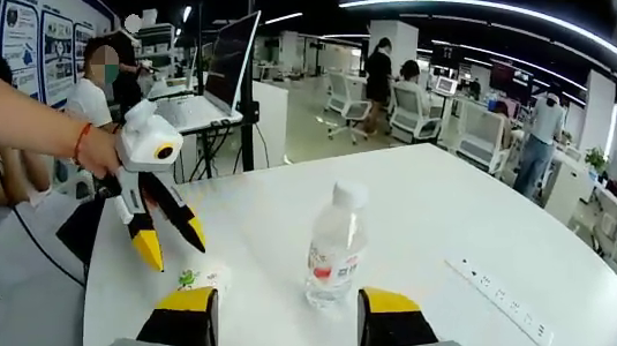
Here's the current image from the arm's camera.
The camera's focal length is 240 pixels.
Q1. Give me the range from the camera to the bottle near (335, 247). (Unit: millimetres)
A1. 225 millimetres

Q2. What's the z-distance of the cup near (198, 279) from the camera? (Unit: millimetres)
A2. 249 millimetres

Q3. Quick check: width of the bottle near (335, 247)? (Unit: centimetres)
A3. 5.7 centimetres

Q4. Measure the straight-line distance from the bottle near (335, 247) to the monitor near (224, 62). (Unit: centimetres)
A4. 57.1 centimetres

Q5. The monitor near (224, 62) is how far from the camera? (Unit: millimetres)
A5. 593 millimetres

